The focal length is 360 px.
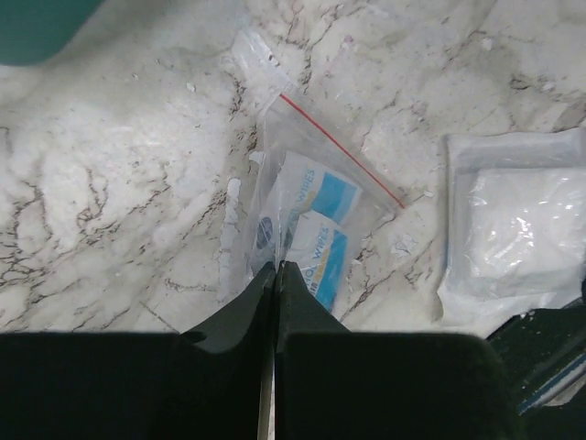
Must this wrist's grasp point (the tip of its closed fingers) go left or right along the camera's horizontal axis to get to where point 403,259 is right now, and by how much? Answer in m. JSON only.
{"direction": "right", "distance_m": 0.067}

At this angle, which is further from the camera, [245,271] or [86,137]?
[245,271]

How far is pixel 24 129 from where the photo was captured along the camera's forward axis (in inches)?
6.01

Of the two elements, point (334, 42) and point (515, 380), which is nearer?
point (334, 42)

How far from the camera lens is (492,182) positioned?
186mm

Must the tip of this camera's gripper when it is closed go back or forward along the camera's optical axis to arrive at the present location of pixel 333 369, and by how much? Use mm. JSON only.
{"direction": "back", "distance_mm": 118}

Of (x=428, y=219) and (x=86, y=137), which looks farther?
(x=428, y=219)

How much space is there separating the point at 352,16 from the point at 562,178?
0.14 metres

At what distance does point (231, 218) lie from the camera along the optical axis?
0.18m

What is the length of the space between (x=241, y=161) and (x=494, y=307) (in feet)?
0.58

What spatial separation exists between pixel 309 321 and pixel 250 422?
0.086 ft

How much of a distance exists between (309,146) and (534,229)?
0.13 meters

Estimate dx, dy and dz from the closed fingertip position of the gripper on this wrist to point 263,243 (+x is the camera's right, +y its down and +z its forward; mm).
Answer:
(-7, -10, 7)

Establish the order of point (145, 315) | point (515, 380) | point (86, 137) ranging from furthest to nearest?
1. point (515, 380)
2. point (145, 315)
3. point (86, 137)

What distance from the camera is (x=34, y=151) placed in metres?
0.15

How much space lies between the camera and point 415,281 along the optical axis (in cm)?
20.6

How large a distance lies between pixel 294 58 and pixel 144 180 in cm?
9.1

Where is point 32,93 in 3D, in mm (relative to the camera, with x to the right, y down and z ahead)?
(-112, -55, 150)

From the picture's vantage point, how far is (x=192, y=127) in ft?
0.54

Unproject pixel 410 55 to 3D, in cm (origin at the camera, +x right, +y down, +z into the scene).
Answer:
(5.7, -8.5, 17.8)

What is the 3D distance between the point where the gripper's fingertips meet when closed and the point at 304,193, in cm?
3.5

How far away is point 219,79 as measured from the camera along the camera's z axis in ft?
0.54

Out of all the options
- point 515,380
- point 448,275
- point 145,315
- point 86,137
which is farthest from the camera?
point 515,380

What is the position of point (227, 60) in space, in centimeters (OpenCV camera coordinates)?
(-3.1, -7.5, 16.3)

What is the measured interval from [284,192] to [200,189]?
0.146ft

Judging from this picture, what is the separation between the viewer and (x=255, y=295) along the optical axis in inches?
4.07

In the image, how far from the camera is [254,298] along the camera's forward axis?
0.10 m
